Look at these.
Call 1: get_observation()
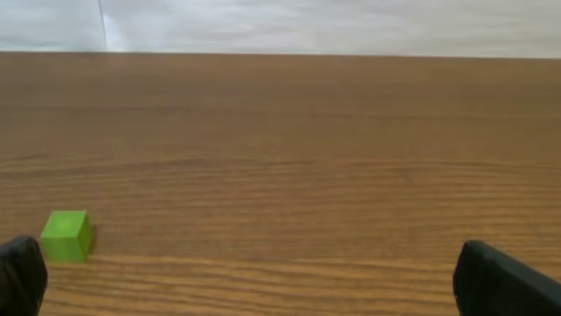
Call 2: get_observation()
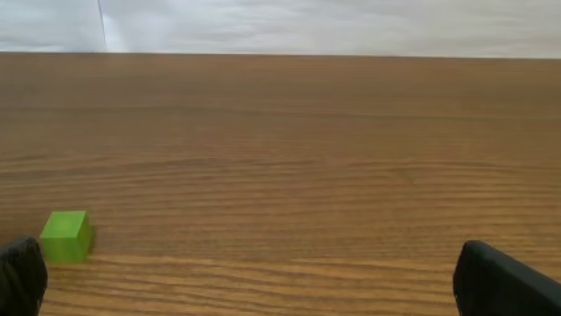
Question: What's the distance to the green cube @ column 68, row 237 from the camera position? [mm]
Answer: ~285 mm

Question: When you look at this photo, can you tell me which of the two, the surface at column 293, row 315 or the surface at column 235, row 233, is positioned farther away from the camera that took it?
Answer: the surface at column 235, row 233

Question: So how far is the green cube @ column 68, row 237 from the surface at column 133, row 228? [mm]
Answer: ~54 mm

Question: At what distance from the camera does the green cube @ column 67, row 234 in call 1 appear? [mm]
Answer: ~287 mm

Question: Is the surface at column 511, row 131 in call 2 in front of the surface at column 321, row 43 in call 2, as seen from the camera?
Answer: yes

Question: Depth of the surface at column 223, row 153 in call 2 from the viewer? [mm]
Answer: ~415 mm

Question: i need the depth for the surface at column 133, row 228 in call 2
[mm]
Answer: ~330 mm

